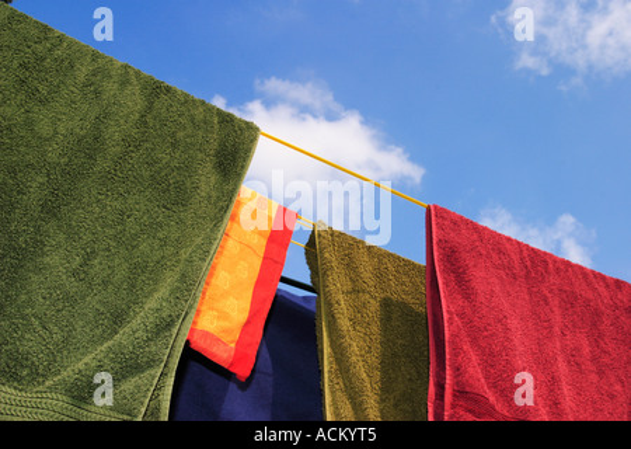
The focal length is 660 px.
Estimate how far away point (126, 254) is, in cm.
100.1
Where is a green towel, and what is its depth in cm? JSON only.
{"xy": [369, 330], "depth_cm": 119.4}
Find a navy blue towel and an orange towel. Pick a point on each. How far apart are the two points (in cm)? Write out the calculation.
Navy blue towel: pixel (267, 379), depth ≈ 124.4 cm
Orange towel: pixel (243, 282), depth ≈ 121.4 cm
Difference across the image ≈ 19.0 cm
Depth difference = 124.4 - 121.4 = 3.0 cm
Straight-line distance = sqrt(difference across the image^2 + depth difference^2) = sqrt(19.0^2 + 3.0^2) = 19.2 cm
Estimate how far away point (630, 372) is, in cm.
133.1
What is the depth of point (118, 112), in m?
1.080
